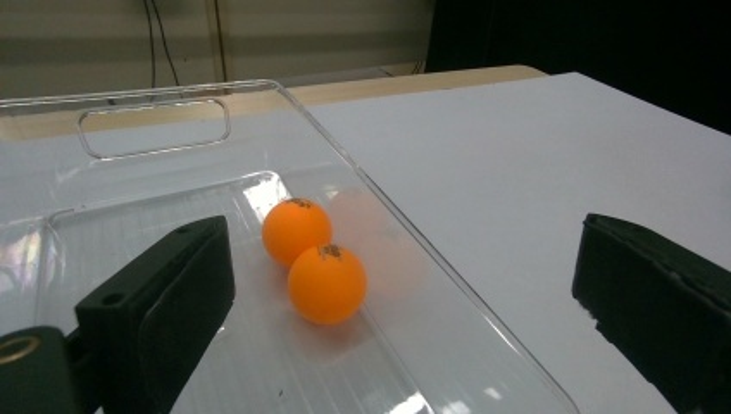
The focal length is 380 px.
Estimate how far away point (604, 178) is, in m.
0.365
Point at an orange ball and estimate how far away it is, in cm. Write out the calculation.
Pixel: (328, 280)
Edge pixels: (288, 284), (366, 284)
Span in the image = 366 - 288 = 78 px
Physical span ~ 3.8 cm
Distance from the camera = focal length * physical span / span in the image = 380 * 3.8 / 78 = 18.5 cm
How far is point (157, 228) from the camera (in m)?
0.244
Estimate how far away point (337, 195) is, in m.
0.293
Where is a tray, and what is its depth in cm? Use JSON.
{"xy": [119, 168], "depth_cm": 27.4}
